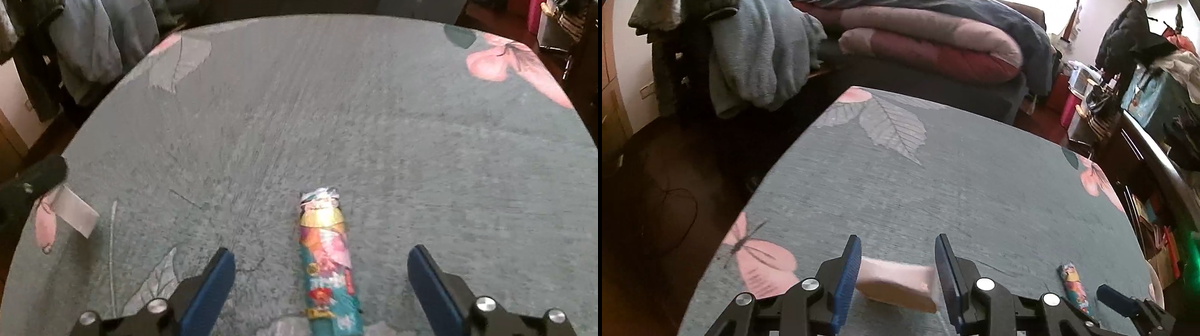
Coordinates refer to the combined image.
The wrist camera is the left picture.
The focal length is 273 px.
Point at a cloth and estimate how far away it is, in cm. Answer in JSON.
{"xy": [367, 105], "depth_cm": 19.9}
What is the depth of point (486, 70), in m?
0.227
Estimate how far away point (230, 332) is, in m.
0.110
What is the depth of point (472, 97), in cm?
20.0
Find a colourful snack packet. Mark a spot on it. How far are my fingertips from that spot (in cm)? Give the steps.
Where the fingertips would meet: pixel (326, 253), depth ~ 12.9 cm
Colourful snack packet: pixel (329, 278), depth ~ 11.5 cm
Ahead = object depth - fingertip depth = 11.5 - 12.9 = -1.4 cm
Right of the fingertips ~ 0.2 cm
Down from the fingertips ~ 0.8 cm
Distance = sqrt(ahead**2 + right**2 + down**2) = sqrt((-1.4)**2 + 0.2**2 + 0.8**2) = 1.6 cm
